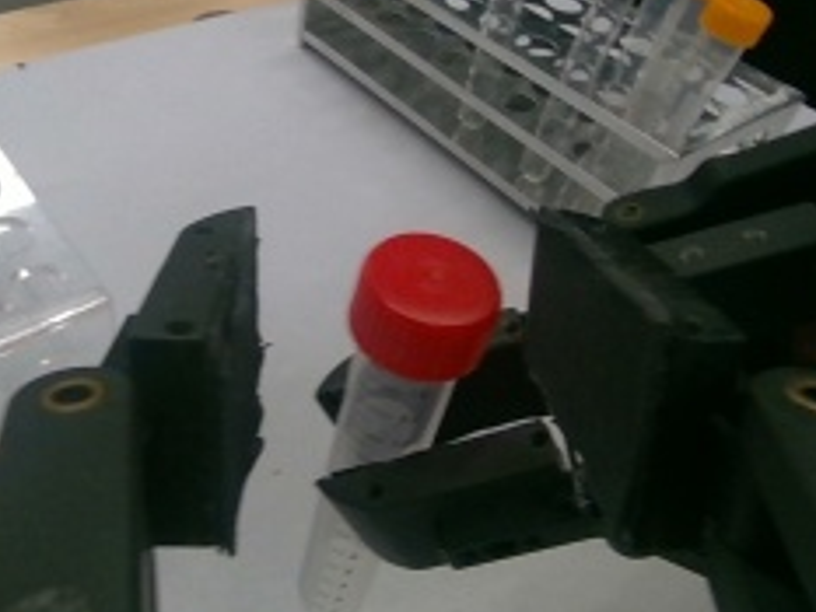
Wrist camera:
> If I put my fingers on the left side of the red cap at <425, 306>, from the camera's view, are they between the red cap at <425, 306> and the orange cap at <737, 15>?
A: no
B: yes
A: no
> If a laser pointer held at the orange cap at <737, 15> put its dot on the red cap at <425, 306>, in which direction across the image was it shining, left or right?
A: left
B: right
A: left
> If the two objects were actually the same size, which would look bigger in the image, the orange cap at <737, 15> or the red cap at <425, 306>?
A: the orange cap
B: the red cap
B: the red cap
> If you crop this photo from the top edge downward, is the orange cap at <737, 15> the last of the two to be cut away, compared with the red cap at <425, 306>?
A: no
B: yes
A: no
